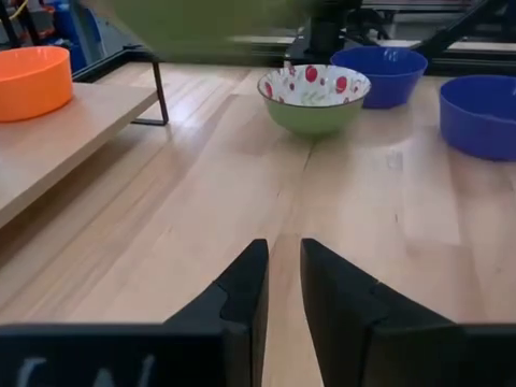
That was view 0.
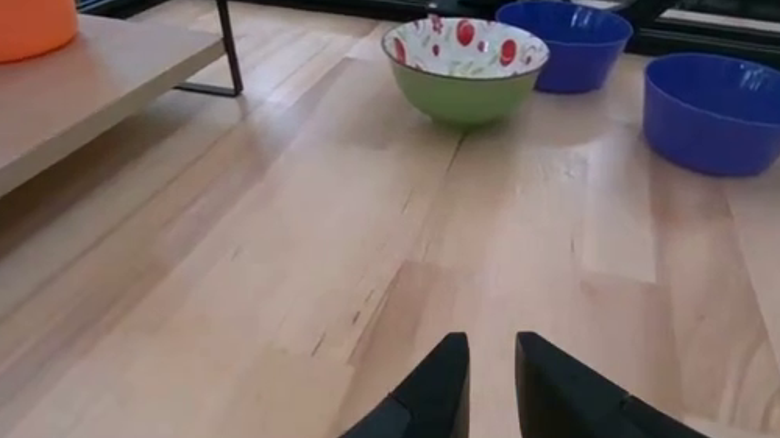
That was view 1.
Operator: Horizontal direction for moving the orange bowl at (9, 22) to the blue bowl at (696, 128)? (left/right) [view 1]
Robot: right
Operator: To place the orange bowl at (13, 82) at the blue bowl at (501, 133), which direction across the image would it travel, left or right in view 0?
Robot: right
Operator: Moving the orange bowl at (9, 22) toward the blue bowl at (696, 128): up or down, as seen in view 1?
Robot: down
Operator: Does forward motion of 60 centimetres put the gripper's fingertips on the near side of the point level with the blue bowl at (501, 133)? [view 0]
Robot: no
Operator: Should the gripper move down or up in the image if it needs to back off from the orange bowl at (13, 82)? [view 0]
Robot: down
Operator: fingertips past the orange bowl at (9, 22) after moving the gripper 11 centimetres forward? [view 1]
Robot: no
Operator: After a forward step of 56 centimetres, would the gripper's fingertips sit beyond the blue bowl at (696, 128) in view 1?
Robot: yes
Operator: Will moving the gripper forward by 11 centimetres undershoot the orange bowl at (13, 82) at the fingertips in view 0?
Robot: yes
